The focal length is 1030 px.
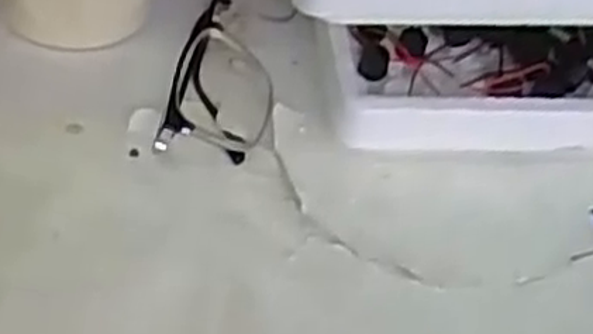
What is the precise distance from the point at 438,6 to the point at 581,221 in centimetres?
10.3

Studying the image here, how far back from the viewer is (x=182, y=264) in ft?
1.171

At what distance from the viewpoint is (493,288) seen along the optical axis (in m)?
0.369

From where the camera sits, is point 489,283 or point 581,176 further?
point 581,176

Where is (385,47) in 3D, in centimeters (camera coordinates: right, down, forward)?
(3.5, -4.8, 42.2)

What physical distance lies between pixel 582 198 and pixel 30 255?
0.210 meters

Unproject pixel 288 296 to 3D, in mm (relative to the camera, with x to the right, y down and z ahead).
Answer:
(-3, 44, 353)

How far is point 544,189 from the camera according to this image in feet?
1.337

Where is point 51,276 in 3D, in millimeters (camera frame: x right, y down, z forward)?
(-85, 38, 350)

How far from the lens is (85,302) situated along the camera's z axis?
34.3cm

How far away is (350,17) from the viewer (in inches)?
14.04

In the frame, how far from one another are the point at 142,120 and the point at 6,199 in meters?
0.066

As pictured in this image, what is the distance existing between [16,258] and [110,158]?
59mm

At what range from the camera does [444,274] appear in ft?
1.217

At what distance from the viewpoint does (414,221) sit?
390 millimetres

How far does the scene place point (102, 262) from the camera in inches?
14.03

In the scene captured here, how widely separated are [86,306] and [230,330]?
50 mm

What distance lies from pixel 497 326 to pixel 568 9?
11.3 cm

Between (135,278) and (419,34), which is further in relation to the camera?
(419,34)

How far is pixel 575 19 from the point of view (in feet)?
1.241
